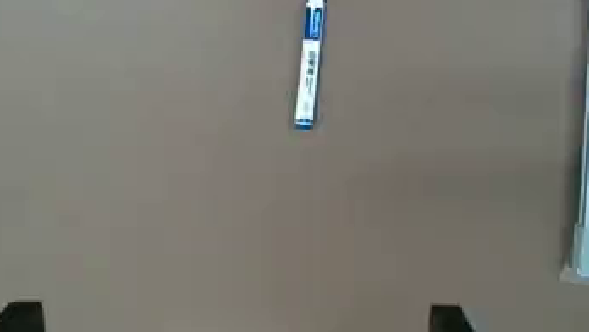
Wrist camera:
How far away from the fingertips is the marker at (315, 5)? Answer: It measures 44.0 cm.
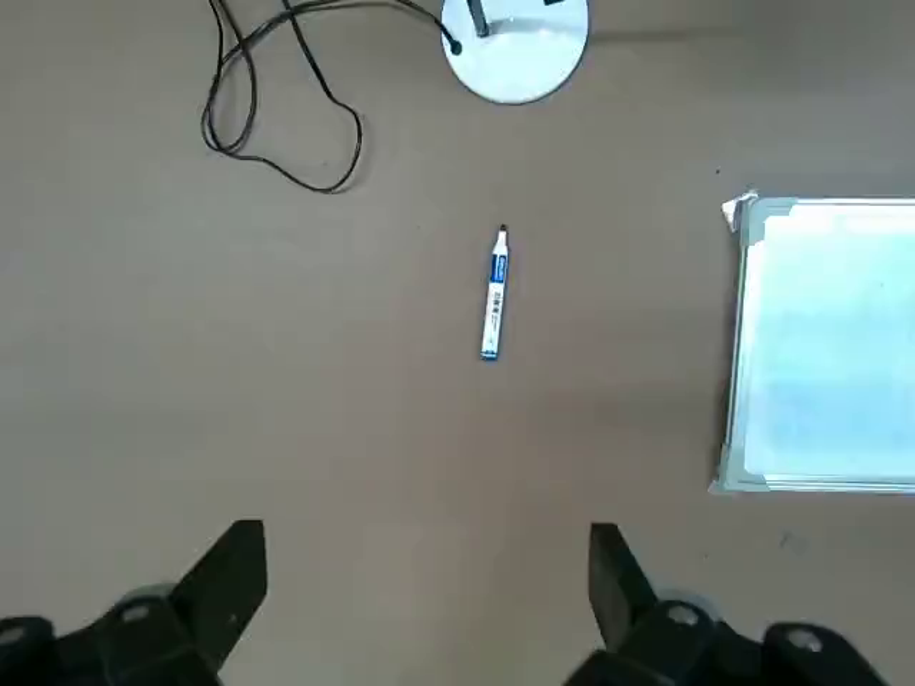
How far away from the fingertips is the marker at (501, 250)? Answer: It measures 42.8 cm.
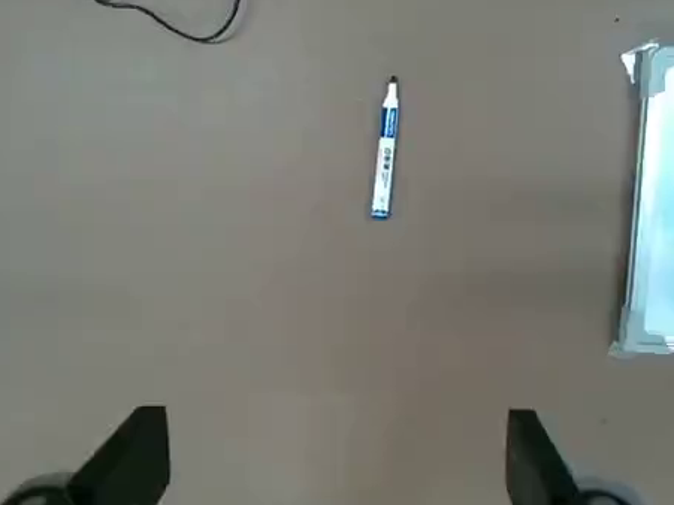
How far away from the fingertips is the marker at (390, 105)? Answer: It measures 43.0 cm.
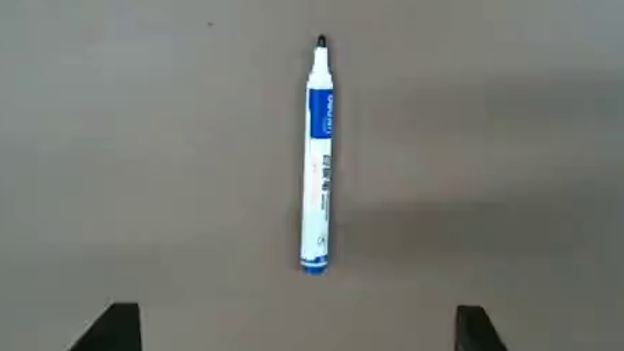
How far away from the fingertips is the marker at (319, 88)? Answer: It measures 16.8 cm.
